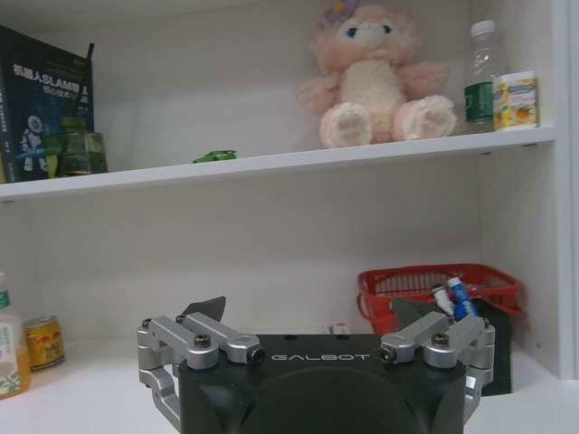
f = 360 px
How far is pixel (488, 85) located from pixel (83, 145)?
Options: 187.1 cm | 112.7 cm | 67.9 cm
67.9 cm
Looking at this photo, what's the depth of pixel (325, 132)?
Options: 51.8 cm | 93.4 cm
51.8 cm
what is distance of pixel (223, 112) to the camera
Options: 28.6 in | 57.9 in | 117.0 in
28.6 in
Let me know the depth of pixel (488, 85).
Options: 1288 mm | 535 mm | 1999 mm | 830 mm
535 mm
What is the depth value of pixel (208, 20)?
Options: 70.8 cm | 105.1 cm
70.8 cm
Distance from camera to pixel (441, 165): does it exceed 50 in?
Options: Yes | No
No
